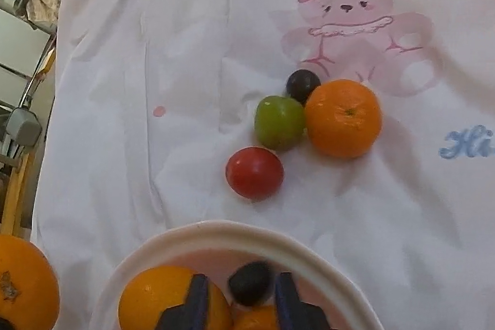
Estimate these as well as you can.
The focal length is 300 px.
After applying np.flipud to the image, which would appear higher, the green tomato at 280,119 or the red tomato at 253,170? The red tomato.
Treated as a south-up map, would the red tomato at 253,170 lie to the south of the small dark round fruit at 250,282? Yes.
